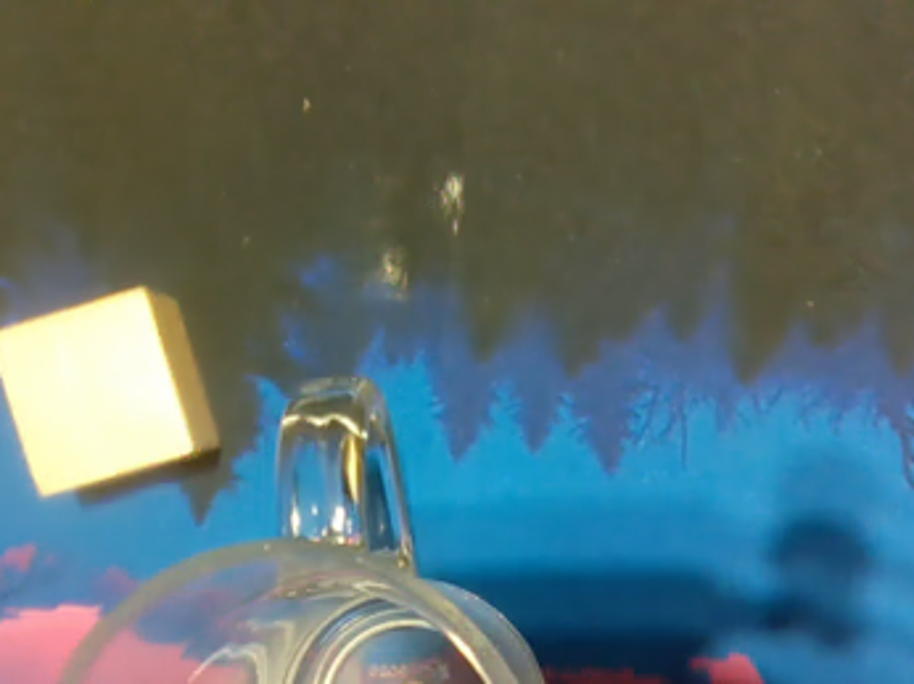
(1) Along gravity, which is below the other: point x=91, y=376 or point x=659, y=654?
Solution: Point x=659, y=654 is lower.
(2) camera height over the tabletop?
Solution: The camera is at 39.0 cm.
